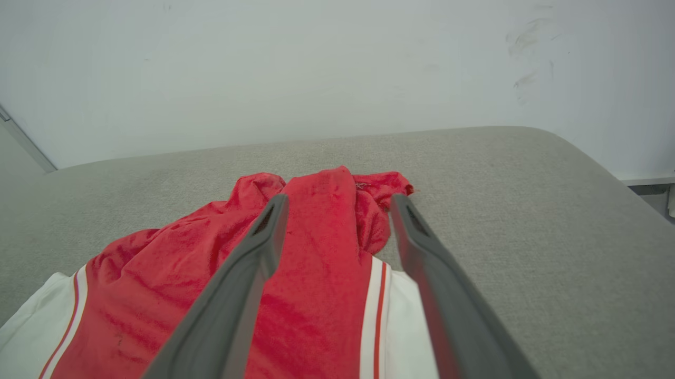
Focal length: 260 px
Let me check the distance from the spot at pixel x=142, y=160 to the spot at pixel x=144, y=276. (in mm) About 381 millimetres, straight-line.
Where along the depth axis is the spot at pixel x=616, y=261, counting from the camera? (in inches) Its depth is about 8.9 inches.
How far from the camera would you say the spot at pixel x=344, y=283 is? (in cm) Maybe 22.2 centimetres.
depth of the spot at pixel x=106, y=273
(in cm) The camera is 25.2 centimetres from the spot at pixel x=106, y=273.
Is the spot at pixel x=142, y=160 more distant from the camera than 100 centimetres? no
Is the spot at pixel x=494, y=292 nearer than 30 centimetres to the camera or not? yes
